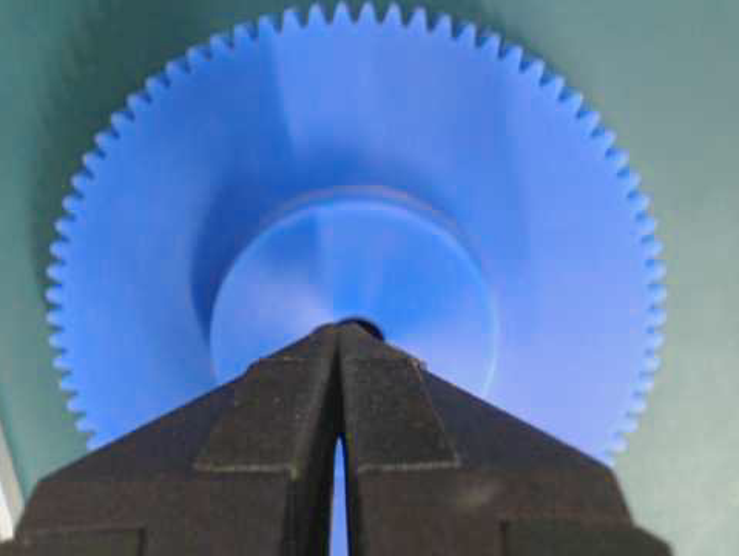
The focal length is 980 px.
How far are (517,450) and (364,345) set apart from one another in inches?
1.98

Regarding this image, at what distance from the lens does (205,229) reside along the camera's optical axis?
0.650 ft

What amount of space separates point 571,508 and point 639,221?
12.2 centimetres

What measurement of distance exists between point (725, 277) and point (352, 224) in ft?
0.282

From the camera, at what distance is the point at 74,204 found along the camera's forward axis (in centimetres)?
19.8

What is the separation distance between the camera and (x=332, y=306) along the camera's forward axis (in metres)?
0.193

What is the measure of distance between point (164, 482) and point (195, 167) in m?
0.110

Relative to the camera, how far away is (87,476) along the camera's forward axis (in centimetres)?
9.6

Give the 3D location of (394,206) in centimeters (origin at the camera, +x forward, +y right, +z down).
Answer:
(19.0, 0.5, -1.4)

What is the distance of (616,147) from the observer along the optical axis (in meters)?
0.206

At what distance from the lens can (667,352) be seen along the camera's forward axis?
220 millimetres

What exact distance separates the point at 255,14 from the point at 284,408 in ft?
0.348

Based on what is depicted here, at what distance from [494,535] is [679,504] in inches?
6.29

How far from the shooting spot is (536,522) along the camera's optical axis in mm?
87

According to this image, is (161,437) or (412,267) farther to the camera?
(412,267)

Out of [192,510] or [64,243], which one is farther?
[64,243]

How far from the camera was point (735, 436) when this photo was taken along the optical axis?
22.6 centimetres

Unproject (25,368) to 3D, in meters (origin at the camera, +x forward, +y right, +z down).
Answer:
(0.220, -0.078, 0.020)

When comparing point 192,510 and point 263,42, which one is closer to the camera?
point 192,510

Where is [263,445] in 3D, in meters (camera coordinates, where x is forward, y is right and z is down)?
(0.106, -0.012, 0.018)

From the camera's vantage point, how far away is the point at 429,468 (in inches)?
3.85
